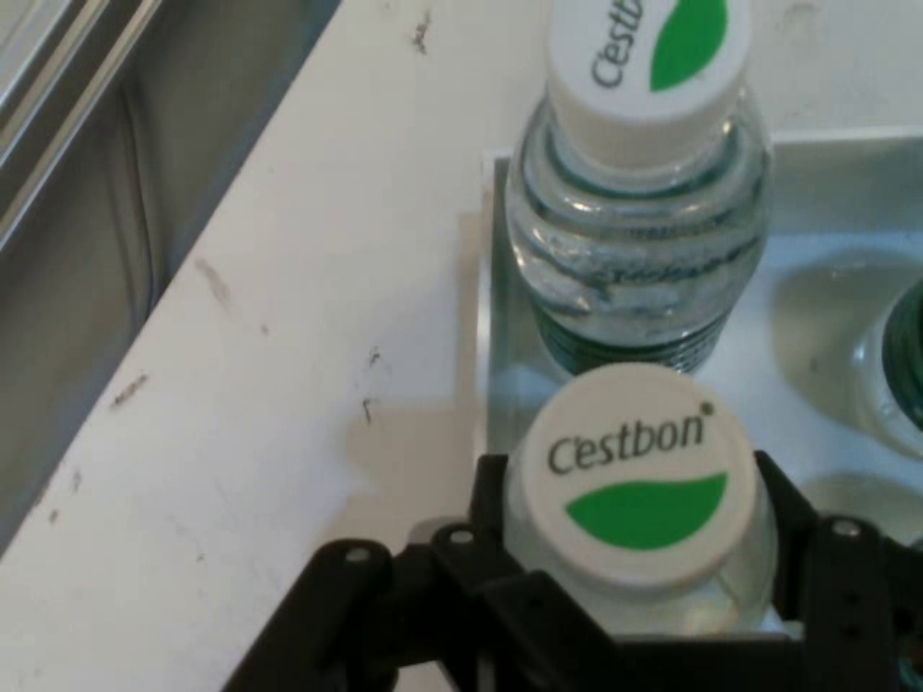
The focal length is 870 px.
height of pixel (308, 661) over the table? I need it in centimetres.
20.3

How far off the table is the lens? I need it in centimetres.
31.1

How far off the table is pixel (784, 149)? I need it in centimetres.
7.4

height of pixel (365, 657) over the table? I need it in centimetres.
17.9

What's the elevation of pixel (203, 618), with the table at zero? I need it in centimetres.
0.0

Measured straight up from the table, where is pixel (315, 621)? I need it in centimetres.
19.4

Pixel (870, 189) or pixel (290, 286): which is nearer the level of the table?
pixel (290, 286)

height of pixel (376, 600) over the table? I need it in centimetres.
18.0

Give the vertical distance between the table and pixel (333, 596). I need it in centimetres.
18.8

